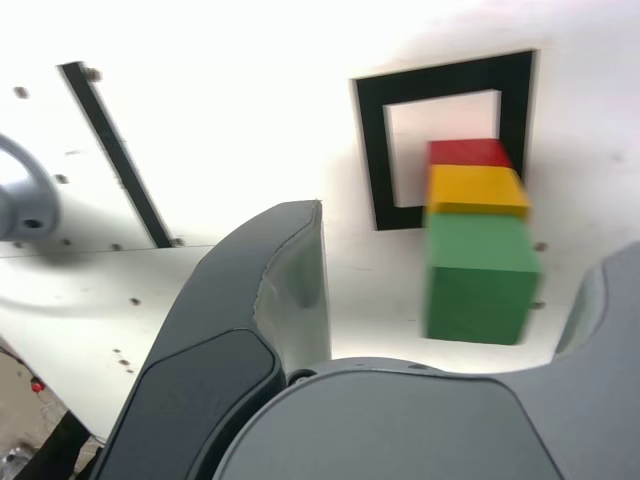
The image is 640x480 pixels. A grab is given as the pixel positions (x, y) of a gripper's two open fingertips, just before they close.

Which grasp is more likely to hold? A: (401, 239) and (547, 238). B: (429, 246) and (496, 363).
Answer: A

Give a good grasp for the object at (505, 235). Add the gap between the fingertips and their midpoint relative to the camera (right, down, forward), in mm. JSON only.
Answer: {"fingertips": [[397, 254], [544, 261]], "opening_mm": 62, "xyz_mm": [67, 8, 172]}

